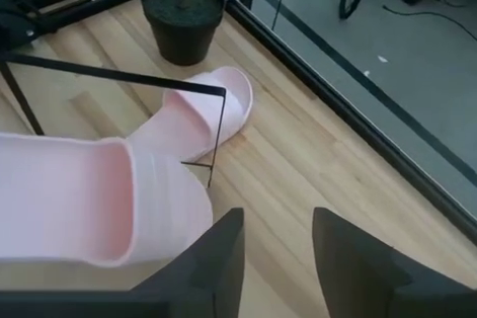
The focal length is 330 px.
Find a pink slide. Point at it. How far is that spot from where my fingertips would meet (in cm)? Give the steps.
Where the fingertips would meet: pixel (283, 217), depth ≈ 10.9 cm
Pink slide: pixel (99, 204), depth ≈ 23.2 cm
Forward = object depth − fingertip depth = 23.2 − 10.9 = 12.3 cm
Right of the fingertips ≈ -11.9 cm
Down from the fingertips ≈ 1.1 cm
Distance = √(forward² + right² + down²) = √(12.3² + (-11.9)² + 1.1²) = 17.1 cm
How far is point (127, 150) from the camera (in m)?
0.250
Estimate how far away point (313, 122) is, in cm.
54.1
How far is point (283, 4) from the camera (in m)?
1.982
